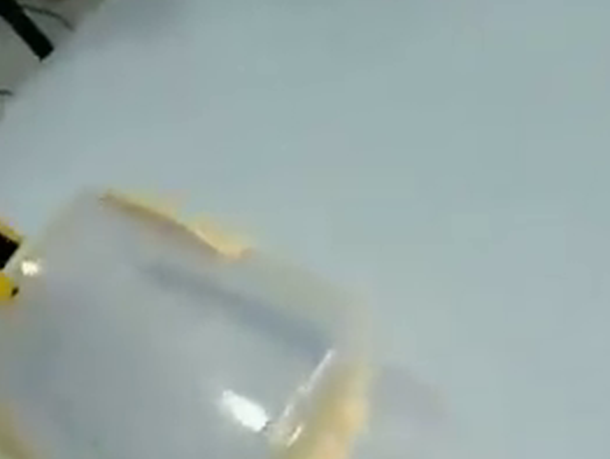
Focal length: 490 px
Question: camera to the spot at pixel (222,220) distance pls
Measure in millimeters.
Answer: Around 276 mm.

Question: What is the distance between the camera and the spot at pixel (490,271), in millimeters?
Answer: Around 200 mm.

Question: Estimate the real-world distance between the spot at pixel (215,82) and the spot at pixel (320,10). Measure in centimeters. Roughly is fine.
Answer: Around 11 cm.

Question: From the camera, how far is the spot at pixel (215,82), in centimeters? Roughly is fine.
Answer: Around 38 cm.

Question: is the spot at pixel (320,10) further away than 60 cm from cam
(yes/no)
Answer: No.

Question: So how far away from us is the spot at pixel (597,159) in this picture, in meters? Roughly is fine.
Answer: Around 0.21 m.

